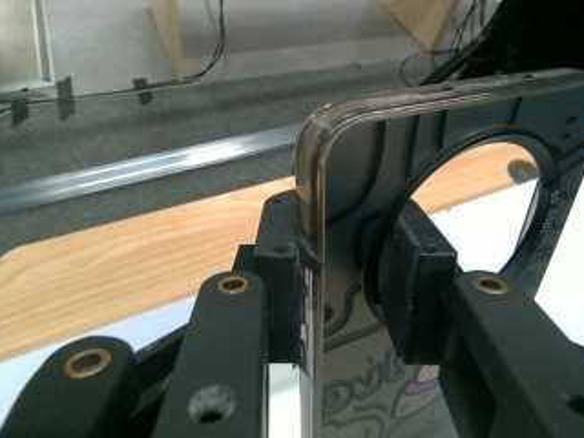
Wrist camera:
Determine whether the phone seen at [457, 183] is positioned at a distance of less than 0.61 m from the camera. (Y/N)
Y
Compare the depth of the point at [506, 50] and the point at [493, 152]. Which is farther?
The point at [506, 50]
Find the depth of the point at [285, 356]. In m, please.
About 0.082 m
